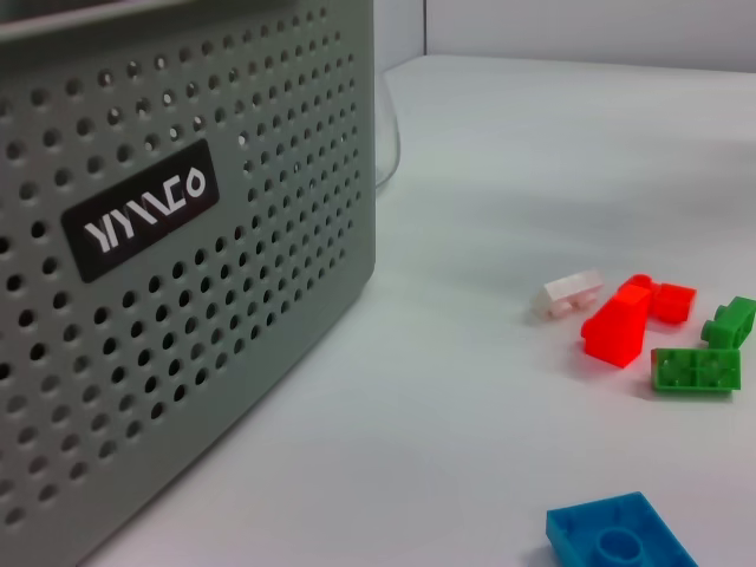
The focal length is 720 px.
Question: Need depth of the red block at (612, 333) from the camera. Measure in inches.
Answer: It's about 12.0 in away.

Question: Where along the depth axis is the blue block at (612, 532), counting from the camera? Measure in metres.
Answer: Around 0.218 m.

